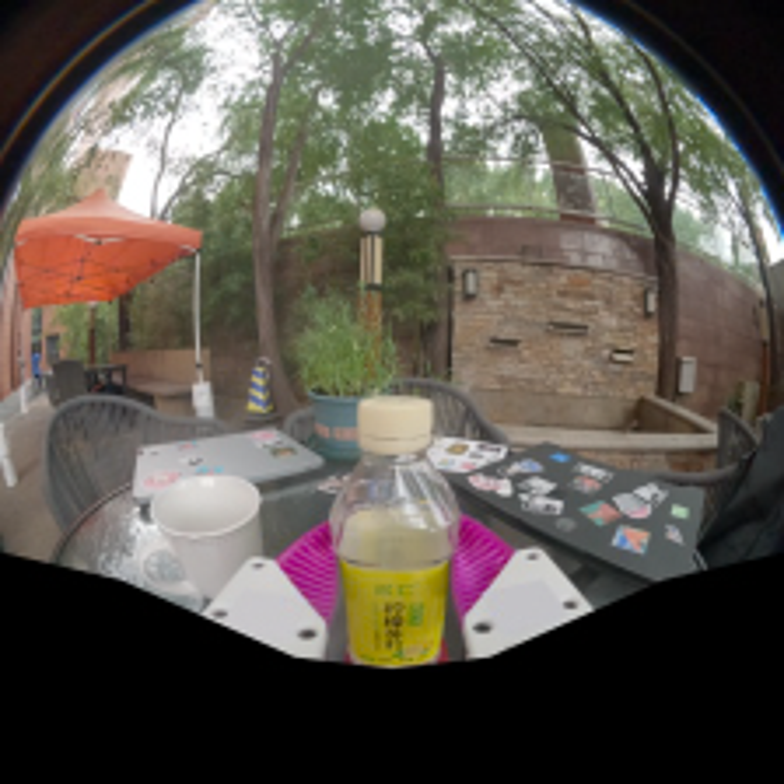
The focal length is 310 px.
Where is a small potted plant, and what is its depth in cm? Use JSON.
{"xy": [341, 362], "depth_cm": 51.1}
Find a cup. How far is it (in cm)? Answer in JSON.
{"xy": [222, 509], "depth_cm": 21.0}
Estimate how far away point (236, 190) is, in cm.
261.9
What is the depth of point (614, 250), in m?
2.462
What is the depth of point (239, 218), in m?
2.689
